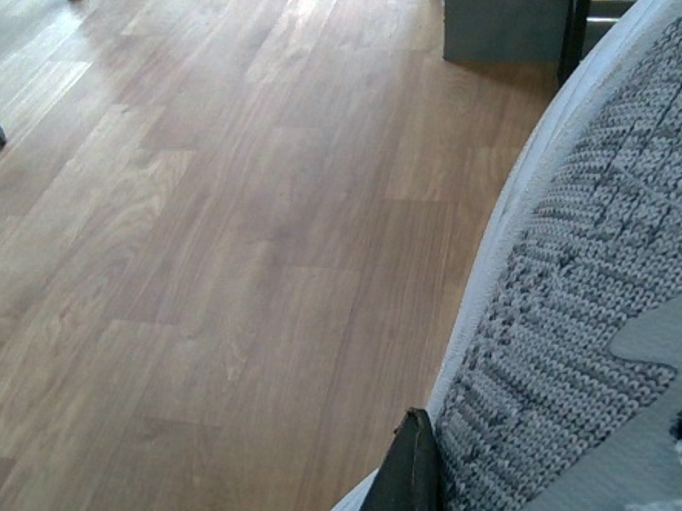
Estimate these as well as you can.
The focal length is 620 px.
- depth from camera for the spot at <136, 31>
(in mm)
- 1225 millimetres
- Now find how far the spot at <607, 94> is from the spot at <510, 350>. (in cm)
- 4.7 centimetres
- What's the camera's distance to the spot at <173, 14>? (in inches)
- 49.2 inches
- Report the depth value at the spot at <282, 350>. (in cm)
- 65.6 centimetres
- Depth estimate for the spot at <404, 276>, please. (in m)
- 0.696 metres
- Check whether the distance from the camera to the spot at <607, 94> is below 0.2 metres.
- Yep
